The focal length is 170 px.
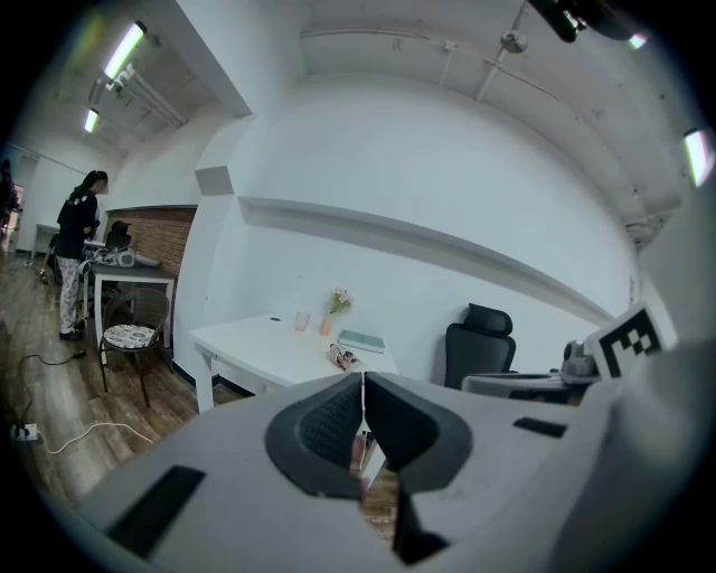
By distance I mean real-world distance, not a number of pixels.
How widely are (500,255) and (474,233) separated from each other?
0.241 m

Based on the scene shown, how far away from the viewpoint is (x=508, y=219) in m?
0.828

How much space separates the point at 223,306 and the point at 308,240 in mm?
810

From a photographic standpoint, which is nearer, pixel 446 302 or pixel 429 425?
pixel 429 425

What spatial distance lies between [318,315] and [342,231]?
558mm

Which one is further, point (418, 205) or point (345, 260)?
point (345, 260)

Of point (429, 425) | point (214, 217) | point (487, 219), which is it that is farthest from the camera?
point (214, 217)

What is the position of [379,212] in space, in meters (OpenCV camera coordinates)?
(0.116, -0.407, 0.877)

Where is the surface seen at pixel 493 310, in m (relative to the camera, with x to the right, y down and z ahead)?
(0.848, 0.154, 0.887)

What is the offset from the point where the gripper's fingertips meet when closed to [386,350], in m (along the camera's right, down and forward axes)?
(0.147, 0.307, 0.786)

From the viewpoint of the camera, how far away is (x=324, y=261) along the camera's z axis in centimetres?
104.8

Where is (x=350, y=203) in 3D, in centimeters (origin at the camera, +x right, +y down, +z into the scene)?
(-4.4, -46.7, 88.9)

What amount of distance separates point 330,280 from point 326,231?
32.4 cm

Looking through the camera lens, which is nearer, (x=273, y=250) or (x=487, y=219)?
(x=487, y=219)

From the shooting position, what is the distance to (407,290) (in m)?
1.007

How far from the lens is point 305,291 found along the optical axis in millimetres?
1051

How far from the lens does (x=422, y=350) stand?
989mm

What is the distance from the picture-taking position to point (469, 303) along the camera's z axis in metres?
0.912

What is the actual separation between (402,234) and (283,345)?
2.955ft

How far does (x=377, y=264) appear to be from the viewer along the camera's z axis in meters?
1.024

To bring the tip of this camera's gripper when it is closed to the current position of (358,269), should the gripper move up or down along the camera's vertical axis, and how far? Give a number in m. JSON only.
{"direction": "up", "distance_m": 0.158}

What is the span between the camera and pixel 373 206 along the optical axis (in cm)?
88.0

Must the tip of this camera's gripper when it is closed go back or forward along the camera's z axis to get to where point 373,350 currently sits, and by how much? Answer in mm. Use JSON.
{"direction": "forward", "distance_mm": 730}

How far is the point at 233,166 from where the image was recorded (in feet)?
2.673

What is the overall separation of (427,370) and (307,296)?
92.1 cm

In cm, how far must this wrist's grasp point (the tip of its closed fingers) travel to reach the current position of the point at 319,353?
63.4

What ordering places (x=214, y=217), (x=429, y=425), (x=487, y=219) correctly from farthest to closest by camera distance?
(x=214, y=217), (x=487, y=219), (x=429, y=425)
